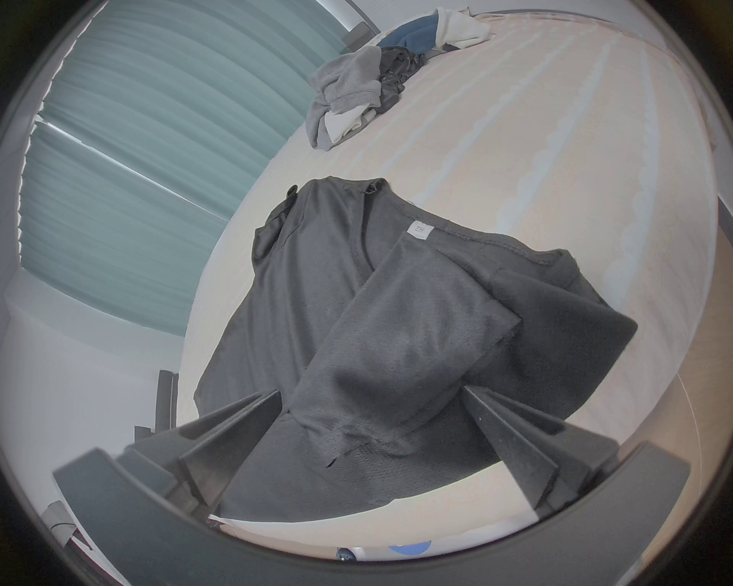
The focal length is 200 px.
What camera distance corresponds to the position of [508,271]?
3.78 inches

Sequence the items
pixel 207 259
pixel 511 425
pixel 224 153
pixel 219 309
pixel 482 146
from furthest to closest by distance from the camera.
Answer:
pixel 207 259 → pixel 224 153 → pixel 219 309 → pixel 482 146 → pixel 511 425

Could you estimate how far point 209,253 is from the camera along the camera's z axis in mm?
1462

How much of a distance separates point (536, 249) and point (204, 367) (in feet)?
2.132

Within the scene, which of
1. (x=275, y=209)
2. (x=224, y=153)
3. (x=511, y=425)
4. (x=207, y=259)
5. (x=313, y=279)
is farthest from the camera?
(x=207, y=259)

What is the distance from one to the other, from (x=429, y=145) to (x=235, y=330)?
0.391 m

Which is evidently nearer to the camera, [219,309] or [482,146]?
[482,146]

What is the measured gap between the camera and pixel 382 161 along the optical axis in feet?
0.703

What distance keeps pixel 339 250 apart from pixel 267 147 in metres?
1.548

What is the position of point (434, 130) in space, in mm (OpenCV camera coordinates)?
(77, -183, 177)

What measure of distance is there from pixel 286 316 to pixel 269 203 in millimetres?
415

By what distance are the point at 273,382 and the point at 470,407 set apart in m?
0.191

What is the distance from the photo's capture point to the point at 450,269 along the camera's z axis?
109 mm

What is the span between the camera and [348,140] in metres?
0.306

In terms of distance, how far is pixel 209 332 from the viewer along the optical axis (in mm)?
461

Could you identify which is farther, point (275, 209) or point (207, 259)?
point (207, 259)

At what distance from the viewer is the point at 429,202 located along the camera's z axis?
0.497 feet

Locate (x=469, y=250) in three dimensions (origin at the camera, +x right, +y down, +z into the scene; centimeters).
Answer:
(6.6, -2.7, 11.6)

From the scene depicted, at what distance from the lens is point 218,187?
1.167 m

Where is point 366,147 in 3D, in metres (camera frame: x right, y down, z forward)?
(0.001, -0.216, 0.253)

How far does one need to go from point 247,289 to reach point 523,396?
406mm

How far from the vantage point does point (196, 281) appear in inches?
61.83

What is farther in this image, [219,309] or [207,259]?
[207,259]
